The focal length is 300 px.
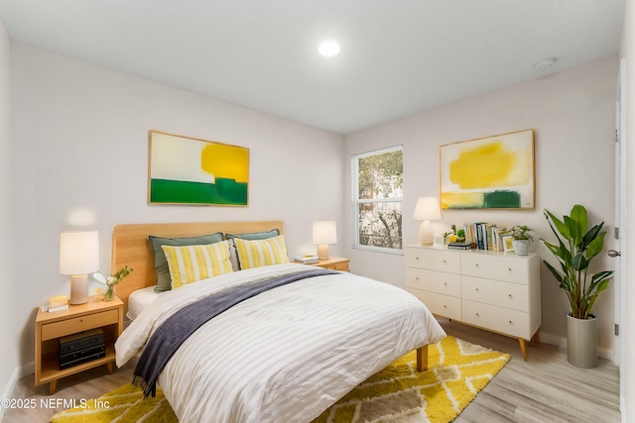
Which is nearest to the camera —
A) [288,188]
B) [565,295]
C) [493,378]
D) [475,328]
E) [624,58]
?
[624,58]

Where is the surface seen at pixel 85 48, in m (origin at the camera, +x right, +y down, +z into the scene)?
(-1.74, -1.23, 2.25)

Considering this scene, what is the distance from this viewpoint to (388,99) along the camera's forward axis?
324 cm

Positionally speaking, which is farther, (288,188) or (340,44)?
(288,188)

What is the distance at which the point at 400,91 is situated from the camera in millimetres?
3037

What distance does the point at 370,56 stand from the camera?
236cm

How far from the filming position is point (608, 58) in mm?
2387

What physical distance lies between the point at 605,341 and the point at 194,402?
3.05m

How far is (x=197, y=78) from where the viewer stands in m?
2.75

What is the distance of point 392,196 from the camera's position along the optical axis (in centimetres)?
414

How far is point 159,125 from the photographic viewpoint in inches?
112

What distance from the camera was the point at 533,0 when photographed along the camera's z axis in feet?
5.71

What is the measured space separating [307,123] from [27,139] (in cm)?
283

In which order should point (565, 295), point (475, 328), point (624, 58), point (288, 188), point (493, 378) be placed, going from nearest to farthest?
point (624, 58) → point (493, 378) → point (565, 295) → point (475, 328) → point (288, 188)

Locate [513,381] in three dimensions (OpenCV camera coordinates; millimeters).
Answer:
(1388, 1209, 2119)

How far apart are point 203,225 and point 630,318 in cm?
312

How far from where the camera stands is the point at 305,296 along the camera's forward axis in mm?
2021

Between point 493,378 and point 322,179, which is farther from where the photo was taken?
point 322,179

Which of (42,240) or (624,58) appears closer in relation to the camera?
(624,58)

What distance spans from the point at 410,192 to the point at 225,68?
2.53 m

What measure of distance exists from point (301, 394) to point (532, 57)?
9.53 feet

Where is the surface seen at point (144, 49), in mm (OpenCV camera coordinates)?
(-1305, -1226, 2254)

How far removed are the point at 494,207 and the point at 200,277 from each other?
289 centimetres
